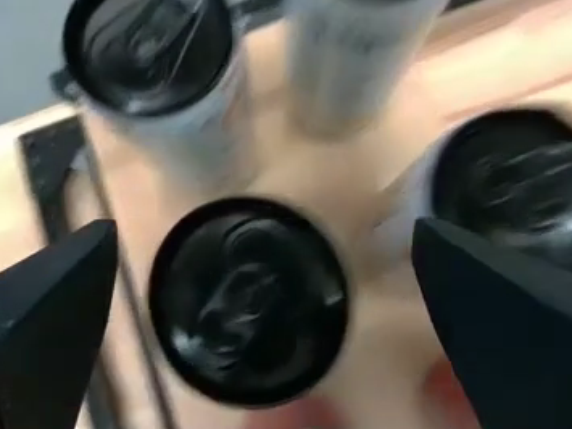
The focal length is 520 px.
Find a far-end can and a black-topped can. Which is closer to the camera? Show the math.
Far-end can: at (157, 68), depth ≈ 15.4 cm
Black-topped can: at (248, 284), depth ≈ 13.4 cm
Compare the depths: 13.4 < 15.4
Answer: black-topped can
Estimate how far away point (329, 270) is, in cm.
13.5
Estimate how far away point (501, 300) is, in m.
0.078
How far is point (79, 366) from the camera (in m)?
0.086
